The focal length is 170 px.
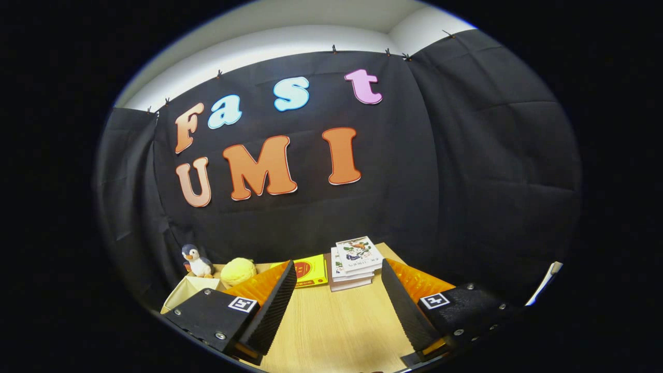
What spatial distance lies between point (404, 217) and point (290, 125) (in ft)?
2.63

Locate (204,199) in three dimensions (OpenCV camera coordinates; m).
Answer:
(-0.726, 0.040, 0.731)

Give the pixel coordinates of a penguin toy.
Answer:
(195, 260)

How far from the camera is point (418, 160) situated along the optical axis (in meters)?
0.84

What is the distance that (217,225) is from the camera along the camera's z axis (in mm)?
761

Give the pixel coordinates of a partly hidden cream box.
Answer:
[182, 293]

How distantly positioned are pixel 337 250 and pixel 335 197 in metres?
0.29

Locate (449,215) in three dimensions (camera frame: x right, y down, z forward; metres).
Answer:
(0.667, 0.152, 0.835)

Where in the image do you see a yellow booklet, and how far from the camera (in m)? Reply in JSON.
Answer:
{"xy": [311, 271], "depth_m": 0.568}

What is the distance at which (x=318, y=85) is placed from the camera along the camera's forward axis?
72.4 cm

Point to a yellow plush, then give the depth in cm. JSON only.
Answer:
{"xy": [238, 271], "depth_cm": 52.3}

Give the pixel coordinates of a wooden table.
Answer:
[331, 326]

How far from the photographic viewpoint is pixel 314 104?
735 mm

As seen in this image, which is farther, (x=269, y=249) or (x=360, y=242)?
(x=269, y=249)

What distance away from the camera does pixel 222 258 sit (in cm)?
79.8

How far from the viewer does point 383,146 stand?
810mm

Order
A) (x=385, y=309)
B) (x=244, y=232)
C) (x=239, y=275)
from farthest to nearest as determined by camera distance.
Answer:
(x=244, y=232), (x=239, y=275), (x=385, y=309)

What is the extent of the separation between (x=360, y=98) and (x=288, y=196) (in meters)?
0.69

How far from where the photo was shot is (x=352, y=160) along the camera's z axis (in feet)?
2.61

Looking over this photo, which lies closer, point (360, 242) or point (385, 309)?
point (385, 309)

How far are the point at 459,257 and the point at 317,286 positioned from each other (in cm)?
85.5

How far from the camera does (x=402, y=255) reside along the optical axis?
0.90 metres
